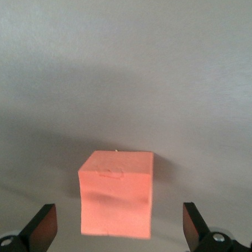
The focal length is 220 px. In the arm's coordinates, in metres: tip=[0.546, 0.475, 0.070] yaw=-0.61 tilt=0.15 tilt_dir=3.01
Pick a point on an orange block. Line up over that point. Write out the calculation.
Orange block: pixel (116, 195)
Going straight down, the gripper lands at: (123, 198)
Error right in the picture ≈ -0.005 m
Error up in the picture ≈ 0.002 m
Picture right, in the arm's axes = (cos(yaw), sin(yaw)) = (cos(-0.61), sin(-0.61)) = (0.820, -0.573)
Picture up, in the arm's axes = (-sin(yaw), cos(yaw)) = (0.573, 0.820)
Move = error right * picture right + error up * picture up = -0.005 * (0.820, -0.573) + 0.002 * (0.573, 0.820) = (-0.003, 0.005) m
New position = tip + move = (0.546, 0.475) + (-0.003, 0.005) = (0.543, 0.480) m
Distance to move = sqrt((-0.003)^2 + 0.005^2) = 0.006 m
Lined up to begin with (within 0.02 m)? 0.006 < 0.02, so yes
